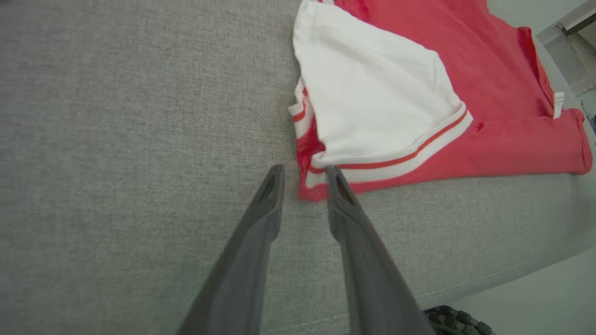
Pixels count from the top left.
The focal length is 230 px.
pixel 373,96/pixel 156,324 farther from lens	pixel 373,96
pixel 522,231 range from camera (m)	0.206
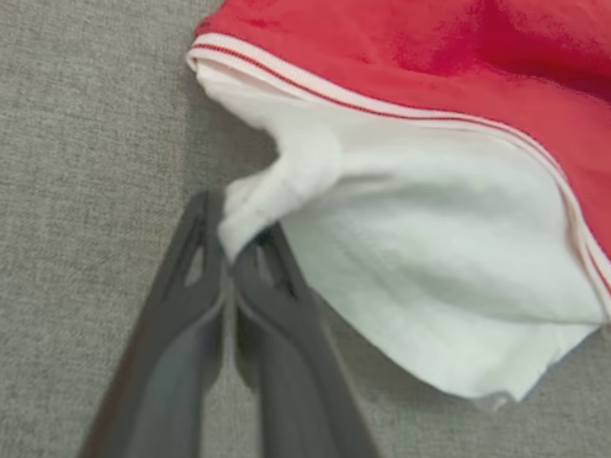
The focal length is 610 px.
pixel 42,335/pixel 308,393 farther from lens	pixel 42,335
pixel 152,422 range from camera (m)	0.063
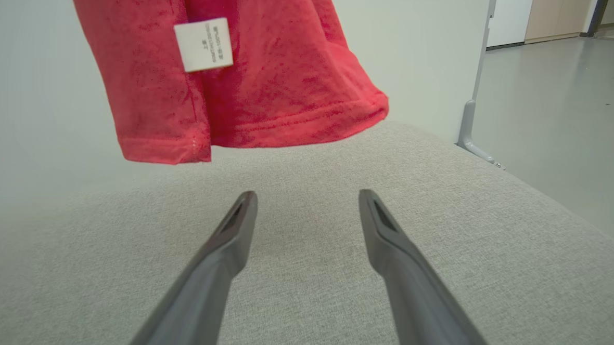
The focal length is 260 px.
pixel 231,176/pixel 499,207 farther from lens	pixel 231,176
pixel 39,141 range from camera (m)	0.645
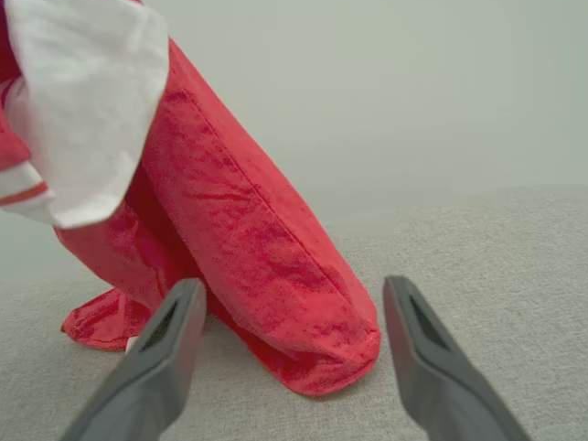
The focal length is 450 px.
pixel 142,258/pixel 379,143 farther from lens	pixel 379,143
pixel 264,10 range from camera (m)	0.647
